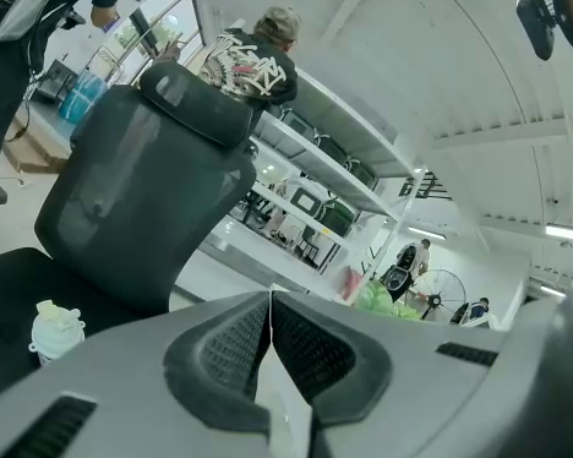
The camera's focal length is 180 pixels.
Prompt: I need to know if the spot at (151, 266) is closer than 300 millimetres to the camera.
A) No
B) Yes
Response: A)

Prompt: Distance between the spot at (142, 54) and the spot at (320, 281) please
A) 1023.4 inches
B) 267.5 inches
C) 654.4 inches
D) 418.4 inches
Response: B)

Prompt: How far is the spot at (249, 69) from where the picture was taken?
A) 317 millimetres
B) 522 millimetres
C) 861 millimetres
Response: B)

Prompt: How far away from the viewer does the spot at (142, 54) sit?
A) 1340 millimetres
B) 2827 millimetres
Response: B)

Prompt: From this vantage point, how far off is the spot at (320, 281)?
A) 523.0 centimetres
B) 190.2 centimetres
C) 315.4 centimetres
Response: B)

